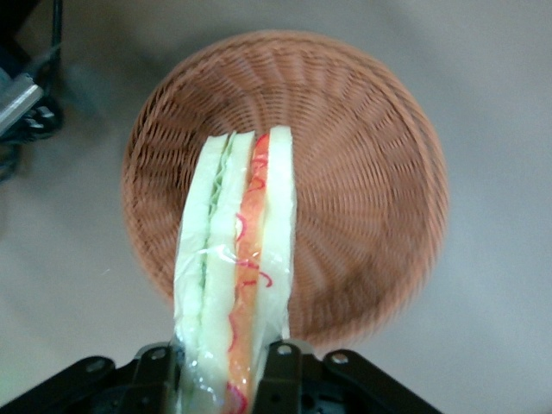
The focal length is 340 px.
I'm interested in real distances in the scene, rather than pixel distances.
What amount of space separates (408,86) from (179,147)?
0.227 meters

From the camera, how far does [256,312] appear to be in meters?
0.124

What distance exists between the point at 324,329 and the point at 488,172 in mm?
221

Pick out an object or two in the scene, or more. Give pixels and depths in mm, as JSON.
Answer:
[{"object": "sandwich", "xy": [235, 259], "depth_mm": 131}, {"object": "basket", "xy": [362, 172], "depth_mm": 322}]

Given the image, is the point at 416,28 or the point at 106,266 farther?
the point at 106,266

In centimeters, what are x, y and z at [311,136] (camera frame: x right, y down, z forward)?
(3.2, -7.1, 32.0)

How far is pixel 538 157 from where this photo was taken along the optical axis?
0.314 m

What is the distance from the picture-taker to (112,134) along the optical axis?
360 mm

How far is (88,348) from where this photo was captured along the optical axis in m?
0.433

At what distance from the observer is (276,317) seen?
0.126 m

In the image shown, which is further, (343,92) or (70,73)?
(70,73)

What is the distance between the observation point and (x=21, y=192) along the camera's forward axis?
391 mm

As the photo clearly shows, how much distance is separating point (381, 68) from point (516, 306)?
28.6 centimetres

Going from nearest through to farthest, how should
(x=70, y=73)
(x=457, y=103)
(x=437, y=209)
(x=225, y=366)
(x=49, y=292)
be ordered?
(x=225, y=366), (x=437, y=209), (x=457, y=103), (x=70, y=73), (x=49, y=292)

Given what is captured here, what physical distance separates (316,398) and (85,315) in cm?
41.4

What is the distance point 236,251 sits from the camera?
0.434 ft

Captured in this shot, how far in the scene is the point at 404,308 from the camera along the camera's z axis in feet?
1.202

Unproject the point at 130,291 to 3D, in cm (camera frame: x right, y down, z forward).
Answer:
(-18.0, 9.7, 40.5)
